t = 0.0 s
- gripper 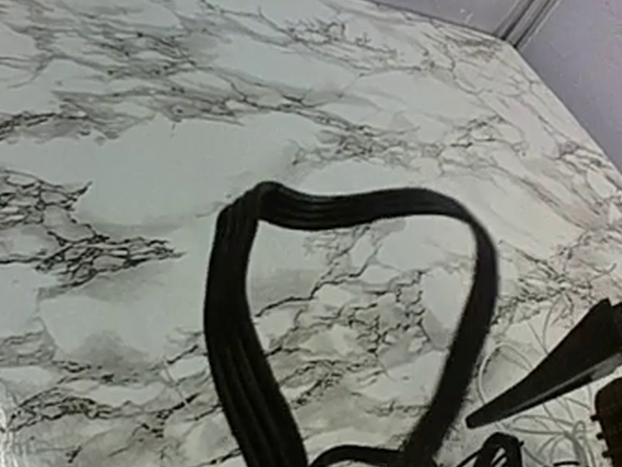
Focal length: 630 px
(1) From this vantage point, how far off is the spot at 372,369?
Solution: 30.1 cm
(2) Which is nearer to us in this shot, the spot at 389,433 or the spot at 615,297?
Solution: the spot at 389,433
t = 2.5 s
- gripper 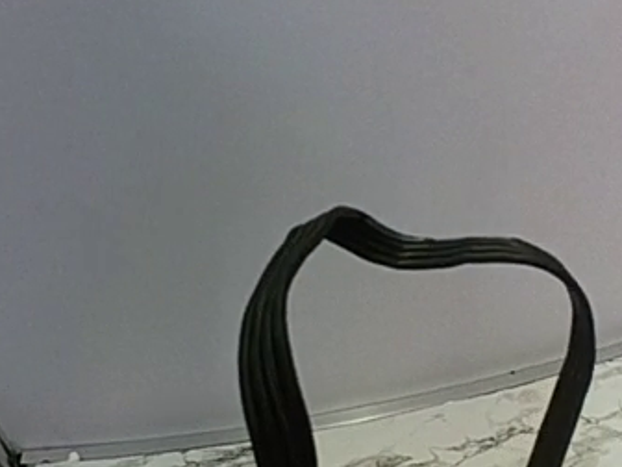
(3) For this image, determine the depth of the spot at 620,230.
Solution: 65.8 cm
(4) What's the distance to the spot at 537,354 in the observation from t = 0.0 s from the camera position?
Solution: 36.7 cm
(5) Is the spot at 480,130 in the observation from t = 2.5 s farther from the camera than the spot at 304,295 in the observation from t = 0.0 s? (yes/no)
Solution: yes
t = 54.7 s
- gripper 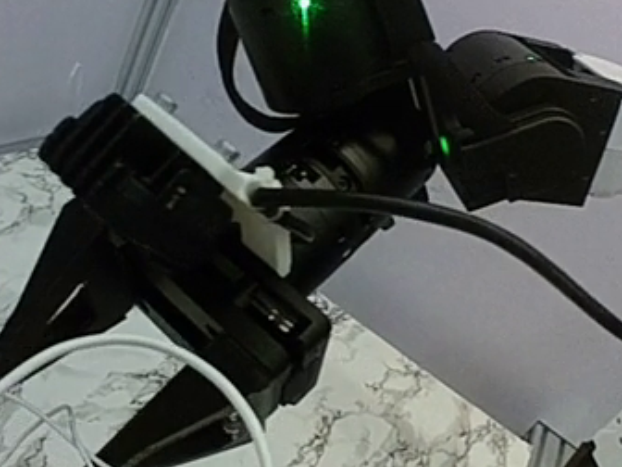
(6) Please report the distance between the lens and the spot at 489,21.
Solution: 64.6 cm
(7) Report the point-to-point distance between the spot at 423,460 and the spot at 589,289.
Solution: 27.5 cm
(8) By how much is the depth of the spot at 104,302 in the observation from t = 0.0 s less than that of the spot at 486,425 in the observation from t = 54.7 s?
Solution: 42.9 cm
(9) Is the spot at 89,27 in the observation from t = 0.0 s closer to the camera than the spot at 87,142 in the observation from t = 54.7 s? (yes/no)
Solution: no
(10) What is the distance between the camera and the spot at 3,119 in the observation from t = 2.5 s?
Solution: 49.3 cm
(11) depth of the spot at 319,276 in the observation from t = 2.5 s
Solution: 62.5 cm
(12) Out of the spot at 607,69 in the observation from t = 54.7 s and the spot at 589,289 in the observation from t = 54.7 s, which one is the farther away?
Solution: the spot at 589,289 in the observation from t = 54.7 s
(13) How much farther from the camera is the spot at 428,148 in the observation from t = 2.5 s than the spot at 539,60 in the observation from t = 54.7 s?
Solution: 32.3 cm
